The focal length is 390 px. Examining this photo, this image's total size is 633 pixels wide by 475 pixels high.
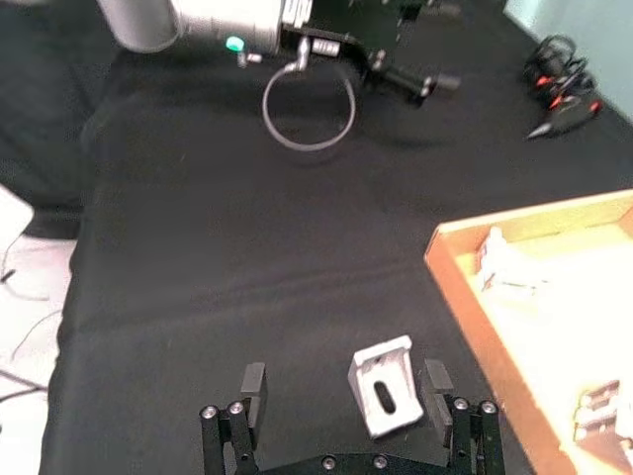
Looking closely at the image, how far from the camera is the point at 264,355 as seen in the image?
10.20 inches

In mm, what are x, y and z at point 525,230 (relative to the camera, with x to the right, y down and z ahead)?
(174, -7, 322)

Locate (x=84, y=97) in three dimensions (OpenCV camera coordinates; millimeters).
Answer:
(-532, -324, 888)

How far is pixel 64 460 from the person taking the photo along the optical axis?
216mm

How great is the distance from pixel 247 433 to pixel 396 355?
0.13m

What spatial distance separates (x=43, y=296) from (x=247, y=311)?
1.09m

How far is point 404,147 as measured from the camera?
0.40m

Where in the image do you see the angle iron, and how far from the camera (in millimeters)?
[385, 385], 247 millimeters

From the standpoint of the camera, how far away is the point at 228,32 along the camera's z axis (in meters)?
0.30

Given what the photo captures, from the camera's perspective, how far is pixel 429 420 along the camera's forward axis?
241 mm

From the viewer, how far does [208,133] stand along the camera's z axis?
393 millimetres

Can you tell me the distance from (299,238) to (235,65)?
0.27 m

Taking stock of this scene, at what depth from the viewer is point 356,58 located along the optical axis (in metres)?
0.31

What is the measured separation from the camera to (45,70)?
825 mm

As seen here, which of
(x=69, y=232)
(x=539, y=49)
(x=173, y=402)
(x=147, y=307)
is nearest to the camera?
(x=173, y=402)

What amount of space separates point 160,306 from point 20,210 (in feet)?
4.30

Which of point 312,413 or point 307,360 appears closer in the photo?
point 312,413

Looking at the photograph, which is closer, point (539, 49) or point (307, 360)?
point (307, 360)
